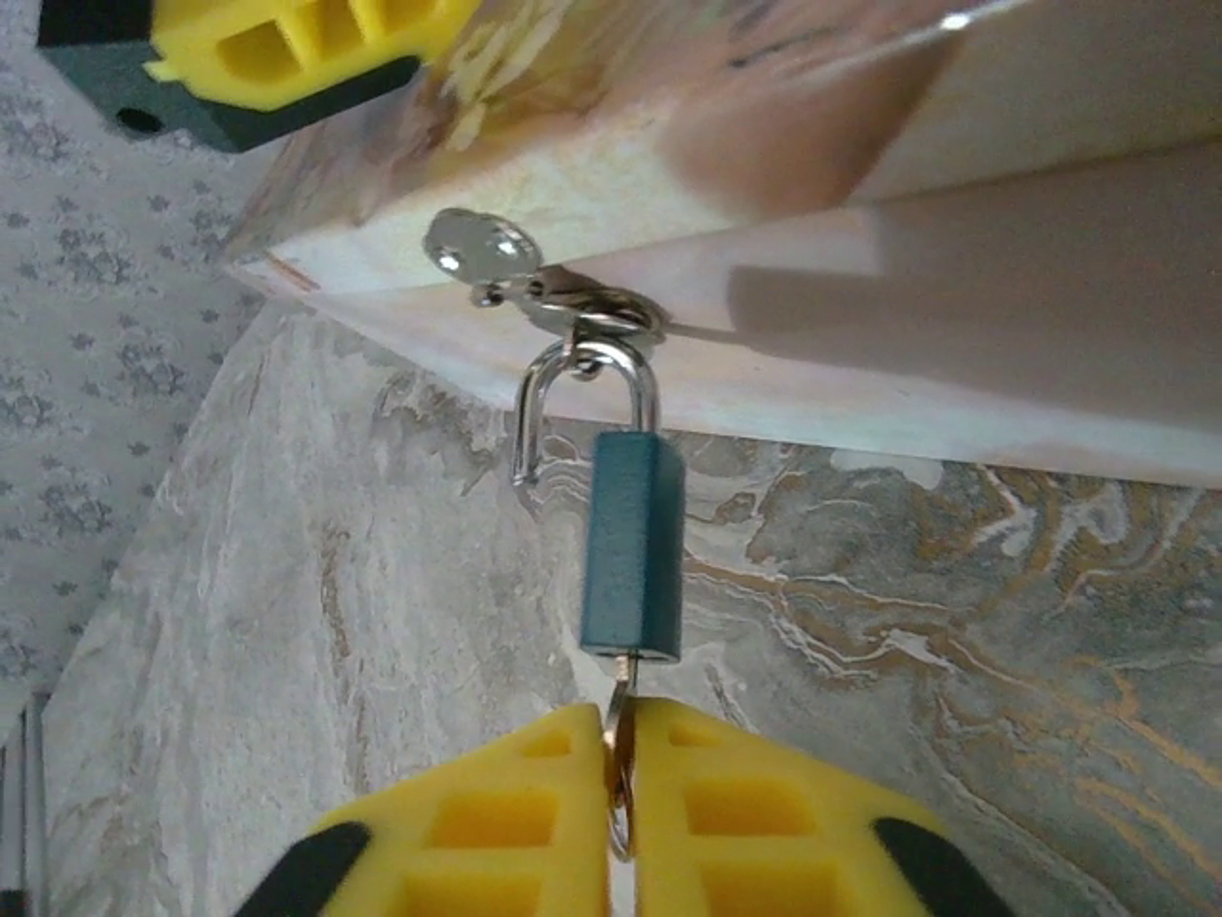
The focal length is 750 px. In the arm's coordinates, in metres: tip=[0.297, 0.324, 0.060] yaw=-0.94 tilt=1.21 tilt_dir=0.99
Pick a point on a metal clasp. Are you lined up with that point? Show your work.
Metal clasp: at (573, 306)
Where the gripper would land if lowered straight down: (804, 791)
Gap right in the image ≈ 0.014 m, ignoring height (the point only appears left of the landing spot because of the viewpoint)
Gap up in the image ≈ 0.051 m
Image right, in the arm's axes = (cos(yaw), sin(yaw)) = (cos(-0.94), sin(-0.94)) = (0.590, -0.808)
Image up, in the arm's axes = (-sin(yaw), cos(yaw)) = (0.808, 0.590)
Move = gap right × image right + gap up × image up = 0.014 × (0.590, -0.808) + 0.051 × (0.808, 0.590) = (0.049, 0.019) m
Target = tip + move = (0.297, 0.324) + (0.049, 0.019) = (0.346, 0.343) m
Distance to move = √(0.049² + 0.019²) = 0.053 m
Lined up (within 0.02 m)? 0.053 ≥ 0.02, so no
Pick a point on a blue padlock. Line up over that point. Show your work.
Blue padlock: at (634, 547)
Where the gripper would land if lowered straight down: (804, 791)
Gap right in the image ≈ 0.017 m, ignoring height (the point only appears left of the landing spot because of the viewpoint)
Gap up in the image ≈ 0.015 m
Image right, in the arm's axes = (cos(yaw), sin(yaw)) = (cos(-0.94), sin(-0.94)) = (0.590, -0.808)
Image up, in the arm's axes = (-sin(yaw), cos(yaw)) = (0.808, 0.590)
Move = gap right × image right + gap up × image up = 0.017 × (0.590, -0.808) + 0.015 × (0.808, 0.590) = (0.022, -0.005) m
Target = tip + move = (0.297, 0.324) + (0.022, -0.005) = (0.319, 0.319) m
Distance to move = √(0.022² + (-0.005)²) = 0.023 m
Lined up already (within 0.02 m)? 0.023 ≥ 0.02, so no
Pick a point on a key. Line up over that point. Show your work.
Key: at (623, 684)
Where the gripper would land if lowered straight down: (804, 791)
Gap right in the image ≈ 0.006 m, ignoring height (the point only appears left of the landing spot because of the viewpoint)
Gap up in the image ≈ 0.004 m
Image right, in the arm's axes = (cos(yaw), sin(yaw)) = (cos(-0.94), sin(-0.94)) = (0.590, -0.808)
Image up, in the arm's axes = (-sin(yaw), cos(yaw)) = (0.808, 0.590)
Move = gap right × image right + gap up × image up = 0.006 × (0.590, -0.808) + 0.004 × (0.808, 0.590) = (0.007, -0.002) m
Target = tip + move = (0.297, 0.324) + (0.007, -0.002) = (0.304, 0.322) m
Distance to move = √(0.007² + (-0.002)²) = 0.007 m
Lined up already (within 0.02 m)? 0.007 < 0.02, so yes
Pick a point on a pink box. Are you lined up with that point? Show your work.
Pink box: at (995, 325)
Where the gripper would land if lowered straight down: (804, 791)
Gap right in the image ≈ 0.058 m
Gap up in the image ≈ 0.030 m
Image right, in the arm's axes = (cos(yaw), sin(yaw)) = (cos(-0.94), sin(-0.94)) = (0.590, -0.808)
Image up, in the arm's axes = (-sin(yaw), cos(yaw)) = (0.808, 0.590)
Move = gap right × image right + gap up × image up = 0.058 × (0.590, -0.808) + 0.030 × (0.808, 0.590) = (0.058, -0.029) m
Target = tip + move = (0.297, 0.324) + (0.058, -0.029) = (0.355, 0.295) m
Distance to move = √(0.058² + (-0.029)²) = 0.065 m
Lined up (within 0.02 m)? 0.065 ≥ 0.02, so no
